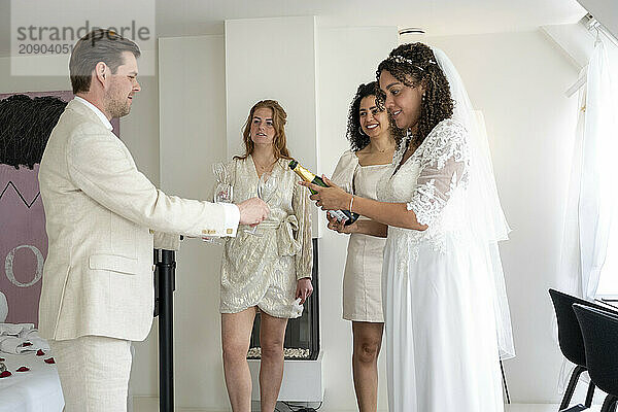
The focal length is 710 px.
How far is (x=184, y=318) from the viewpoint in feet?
15.5

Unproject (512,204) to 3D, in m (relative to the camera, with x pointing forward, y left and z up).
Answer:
(4.73, -1.35, 0.01)

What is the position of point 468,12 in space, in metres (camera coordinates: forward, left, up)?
(4.33, -0.97, 1.18)

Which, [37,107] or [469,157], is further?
[37,107]

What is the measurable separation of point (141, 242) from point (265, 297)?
1615mm

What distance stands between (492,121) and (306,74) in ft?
4.32

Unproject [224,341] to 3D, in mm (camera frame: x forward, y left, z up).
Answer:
(3814, 456, -727)

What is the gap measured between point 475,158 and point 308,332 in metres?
1.94

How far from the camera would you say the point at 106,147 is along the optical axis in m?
2.17

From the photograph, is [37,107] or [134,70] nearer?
[134,70]

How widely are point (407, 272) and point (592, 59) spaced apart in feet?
7.57

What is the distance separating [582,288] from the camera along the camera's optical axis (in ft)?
14.0

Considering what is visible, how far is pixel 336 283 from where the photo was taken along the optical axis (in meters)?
4.58

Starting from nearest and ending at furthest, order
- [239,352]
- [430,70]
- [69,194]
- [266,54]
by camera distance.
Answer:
1. [69,194]
2. [430,70]
3. [239,352]
4. [266,54]

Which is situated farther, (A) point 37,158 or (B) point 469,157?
(A) point 37,158

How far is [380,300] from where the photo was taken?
3588 mm

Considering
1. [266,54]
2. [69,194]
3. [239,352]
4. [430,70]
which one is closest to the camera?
[69,194]

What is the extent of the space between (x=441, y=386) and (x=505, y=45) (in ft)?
9.49

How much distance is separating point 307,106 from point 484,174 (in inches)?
67.0

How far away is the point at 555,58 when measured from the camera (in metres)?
4.71

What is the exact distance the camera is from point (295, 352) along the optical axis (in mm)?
4387

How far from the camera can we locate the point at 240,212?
242 cm

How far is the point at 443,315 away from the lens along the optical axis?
8.61ft
